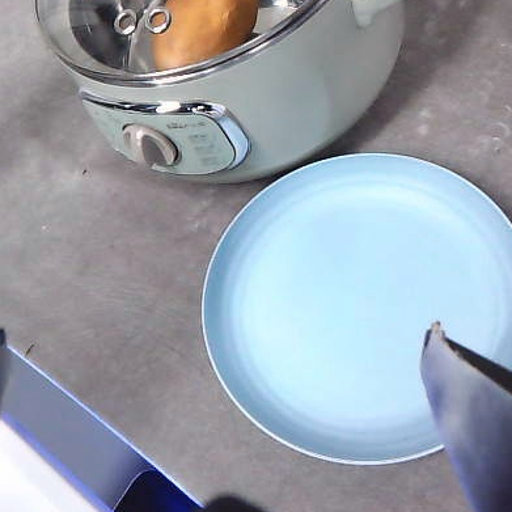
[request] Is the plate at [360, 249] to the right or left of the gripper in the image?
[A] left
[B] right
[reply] [B]
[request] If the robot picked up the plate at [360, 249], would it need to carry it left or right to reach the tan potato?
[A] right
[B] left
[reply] [B]
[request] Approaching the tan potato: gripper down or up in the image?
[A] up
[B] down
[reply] [A]
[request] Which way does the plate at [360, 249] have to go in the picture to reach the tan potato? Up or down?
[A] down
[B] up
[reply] [B]
